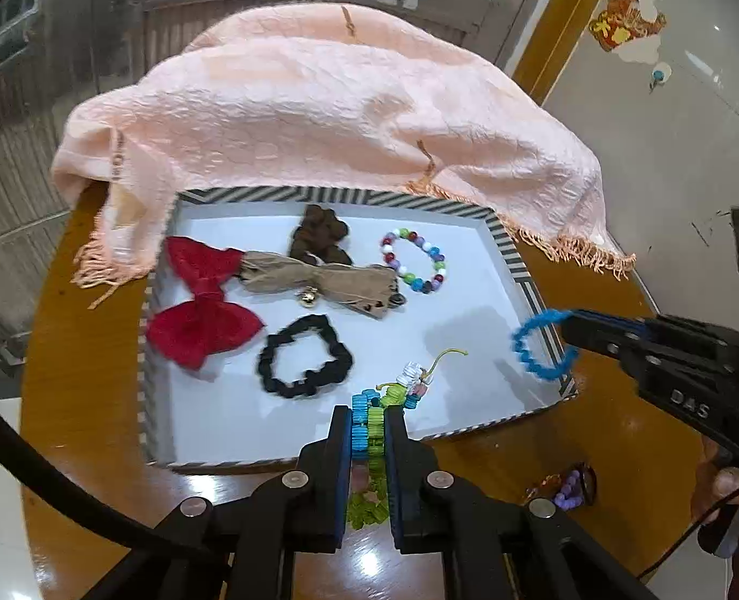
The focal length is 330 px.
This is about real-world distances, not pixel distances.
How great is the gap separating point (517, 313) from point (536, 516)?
28.6cm

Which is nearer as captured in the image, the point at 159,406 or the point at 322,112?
the point at 159,406

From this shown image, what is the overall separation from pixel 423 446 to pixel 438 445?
5.95 inches

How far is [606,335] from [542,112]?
43.9 centimetres

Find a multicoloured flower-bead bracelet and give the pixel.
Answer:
(372, 427)

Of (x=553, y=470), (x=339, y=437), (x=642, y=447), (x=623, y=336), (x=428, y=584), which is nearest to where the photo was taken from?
(x=339, y=437)

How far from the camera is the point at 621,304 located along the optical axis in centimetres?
40.4

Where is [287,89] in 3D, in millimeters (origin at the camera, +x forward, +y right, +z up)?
(264, -77, 204)

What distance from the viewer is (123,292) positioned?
22.9 cm

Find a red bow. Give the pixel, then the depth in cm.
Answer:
(203, 314), 20.8 cm

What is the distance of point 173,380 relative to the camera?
0.651 feet

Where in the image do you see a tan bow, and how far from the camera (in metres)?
(326, 285), 0.251 metres

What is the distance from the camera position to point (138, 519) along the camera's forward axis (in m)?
0.141

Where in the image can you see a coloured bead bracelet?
(415, 261)

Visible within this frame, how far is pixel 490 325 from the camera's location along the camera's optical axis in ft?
0.984

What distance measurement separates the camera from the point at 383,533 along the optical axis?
0.587 ft

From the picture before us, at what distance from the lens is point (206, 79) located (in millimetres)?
235

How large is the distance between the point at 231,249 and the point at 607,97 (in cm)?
73.2

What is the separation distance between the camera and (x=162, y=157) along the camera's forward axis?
26.5 centimetres

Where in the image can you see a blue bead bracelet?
(534,347)

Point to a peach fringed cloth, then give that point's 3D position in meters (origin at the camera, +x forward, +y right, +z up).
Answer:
[326, 110], at (0.283, -0.041, 0.186)

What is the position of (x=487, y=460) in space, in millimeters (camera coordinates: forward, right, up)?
(226, 94, -125)

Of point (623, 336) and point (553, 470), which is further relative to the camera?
point (553, 470)
